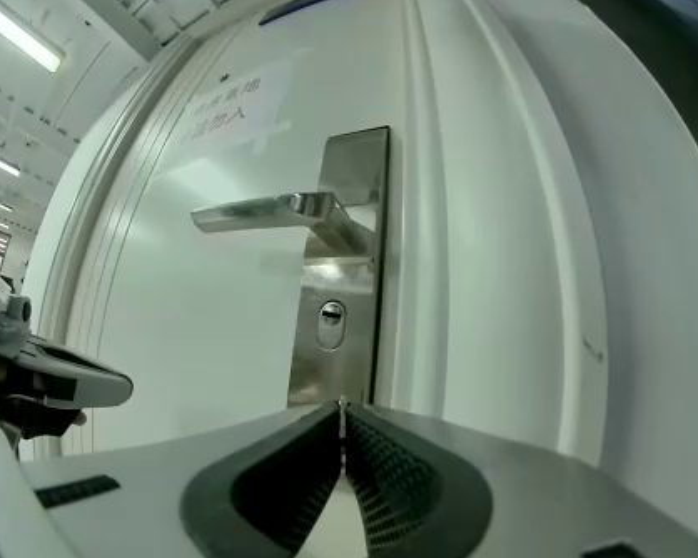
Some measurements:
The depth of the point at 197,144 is 0.392 meters.
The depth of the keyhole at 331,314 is 0.202 meters.
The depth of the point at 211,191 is 0.325 meters.
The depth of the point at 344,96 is 0.293 meters.
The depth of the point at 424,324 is 0.154 meters.
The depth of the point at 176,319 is 0.276 meters.
